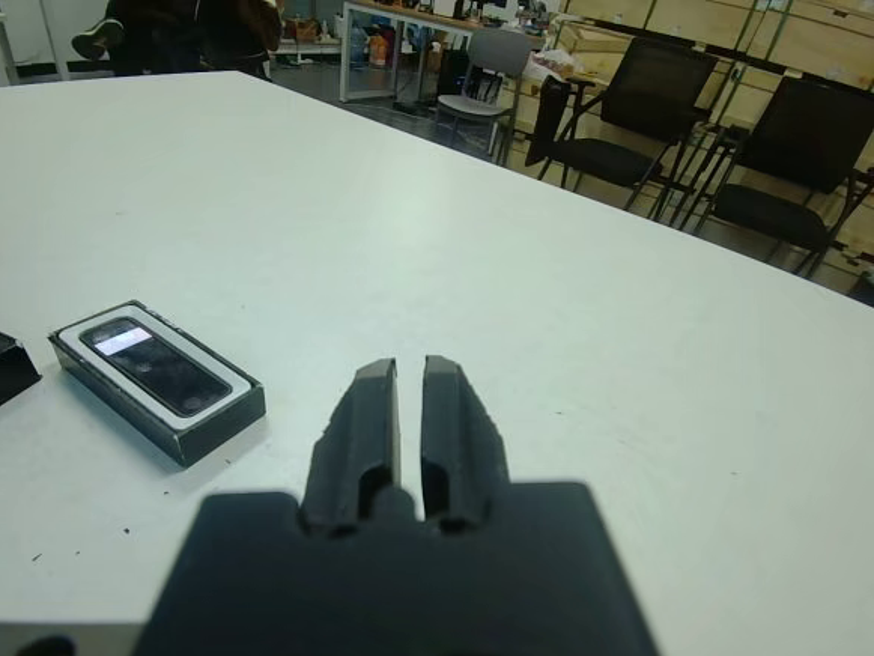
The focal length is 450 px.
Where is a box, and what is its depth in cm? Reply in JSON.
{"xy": [187, 437], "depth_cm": 19.9}
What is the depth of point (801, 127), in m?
2.043
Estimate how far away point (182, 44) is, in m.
1.871
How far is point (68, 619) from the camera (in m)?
0.156
